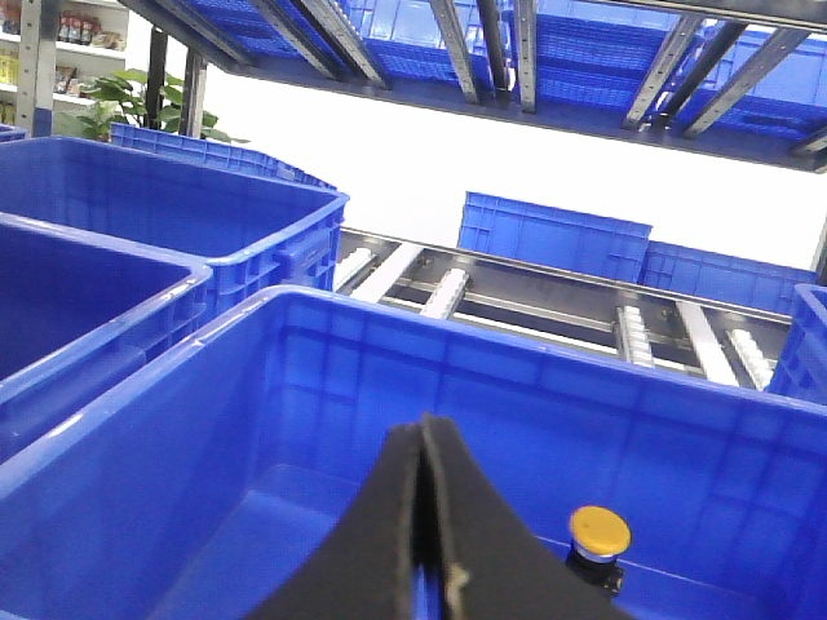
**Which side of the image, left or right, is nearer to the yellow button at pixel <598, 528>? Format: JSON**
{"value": "right"}

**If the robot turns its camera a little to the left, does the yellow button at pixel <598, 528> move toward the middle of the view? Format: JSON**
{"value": "no"}

